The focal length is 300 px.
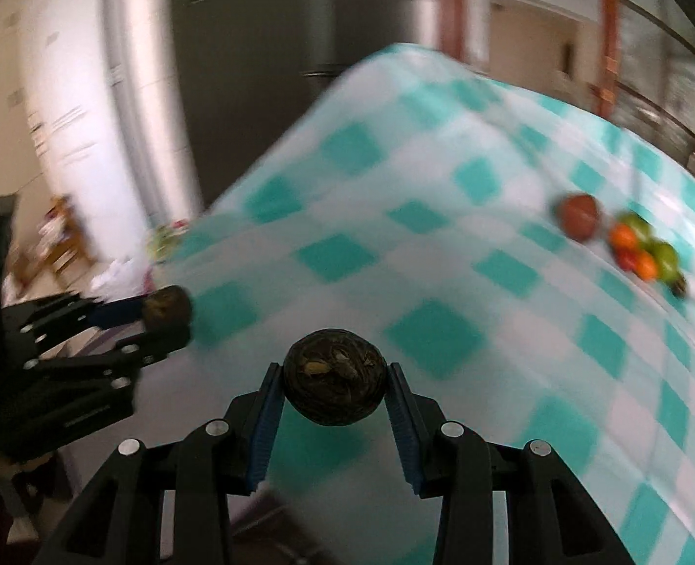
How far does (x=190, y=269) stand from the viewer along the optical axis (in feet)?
0.807

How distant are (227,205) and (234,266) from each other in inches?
4.44

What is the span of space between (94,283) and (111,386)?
6.116 ft

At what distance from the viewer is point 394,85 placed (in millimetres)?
309

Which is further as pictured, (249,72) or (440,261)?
(249,72)

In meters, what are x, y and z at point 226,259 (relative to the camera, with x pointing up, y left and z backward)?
(0.021, 0.108, -0.253)

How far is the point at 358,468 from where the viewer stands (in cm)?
13.1

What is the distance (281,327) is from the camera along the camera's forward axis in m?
0.199

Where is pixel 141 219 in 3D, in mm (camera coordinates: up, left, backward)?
(336, 1037, -1245)

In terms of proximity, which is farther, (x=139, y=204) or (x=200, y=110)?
(x=139, y=204)

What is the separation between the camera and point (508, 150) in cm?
33.3

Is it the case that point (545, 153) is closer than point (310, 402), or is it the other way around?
point (310, 402)

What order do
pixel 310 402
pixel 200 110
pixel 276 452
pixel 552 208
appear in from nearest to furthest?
1. pixel 310 402
2. pixel 276 452
3. pixel 552 208
4. pixel 200 110

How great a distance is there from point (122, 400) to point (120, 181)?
1.510 metres

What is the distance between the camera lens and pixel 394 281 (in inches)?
9.26

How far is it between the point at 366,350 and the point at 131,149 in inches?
56.06

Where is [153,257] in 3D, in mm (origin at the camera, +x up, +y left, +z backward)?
(124, 858, -1138)

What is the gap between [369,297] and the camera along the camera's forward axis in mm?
221

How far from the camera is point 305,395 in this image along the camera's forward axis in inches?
4.13

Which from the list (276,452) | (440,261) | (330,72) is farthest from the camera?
(330,72)

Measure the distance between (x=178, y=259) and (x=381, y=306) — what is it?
197 mm

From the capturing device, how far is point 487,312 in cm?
21.1

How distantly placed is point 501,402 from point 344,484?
0.104 m
